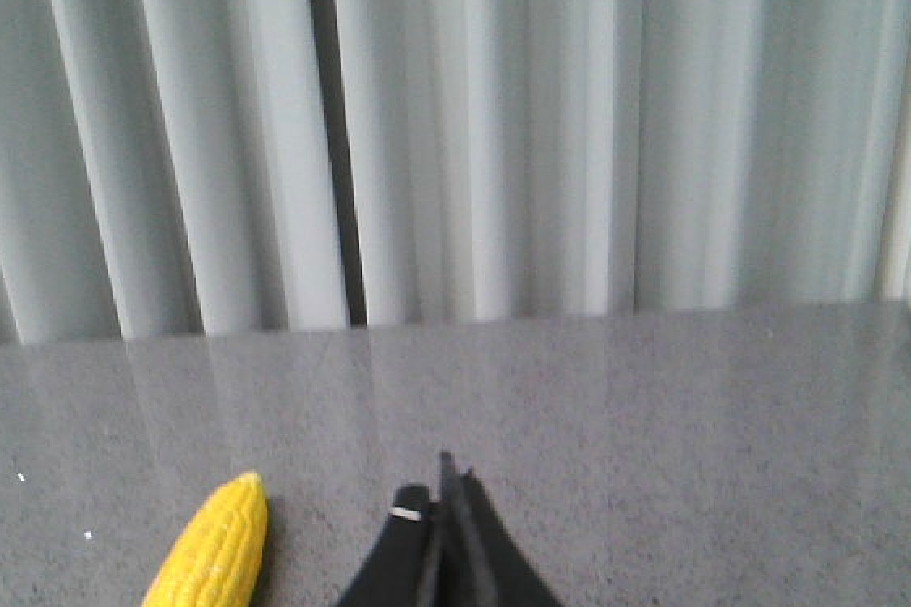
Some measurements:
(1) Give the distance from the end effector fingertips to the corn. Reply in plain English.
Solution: It's 30.9 centimetres.
